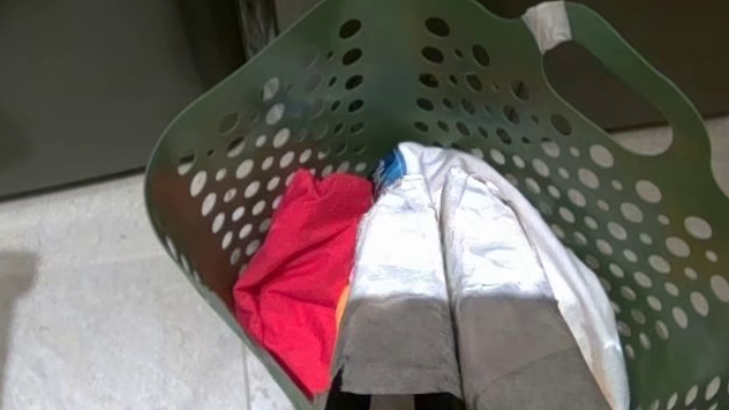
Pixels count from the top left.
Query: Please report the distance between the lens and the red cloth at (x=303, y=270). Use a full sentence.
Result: The camera sees the red cloth at (x=303, y=270) at a depth of 62.5 centimeters.
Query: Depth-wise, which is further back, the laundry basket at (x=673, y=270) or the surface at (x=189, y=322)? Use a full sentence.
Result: Of the laundry basket at (x=673, y=270) and the surface at (x=189, y=322), the one sitting further away is the surface at (x=189, y=322).
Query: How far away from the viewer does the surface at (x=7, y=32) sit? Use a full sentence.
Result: The surface at (x=7, y=32) appears at a camera distance of 57.9 centimeters.
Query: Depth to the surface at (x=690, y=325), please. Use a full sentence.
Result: The surface at (x=690, y=325) appears at a camera distance of 53.5 centimeters.
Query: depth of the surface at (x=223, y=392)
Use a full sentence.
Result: In this image, the depth of the surface at (x=223, y=392) is roughly 68.8 centimeters.
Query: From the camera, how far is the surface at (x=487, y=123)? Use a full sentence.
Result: By my estimate, the surface at (x=487, y=123) is 58.6 centimeters from the camera.
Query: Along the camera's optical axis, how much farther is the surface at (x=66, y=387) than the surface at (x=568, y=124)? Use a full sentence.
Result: The additional distance from the camera to the surface at (x=66, y=387), beyond the surface at (x=568, y=124), is 17.2 centimeters.
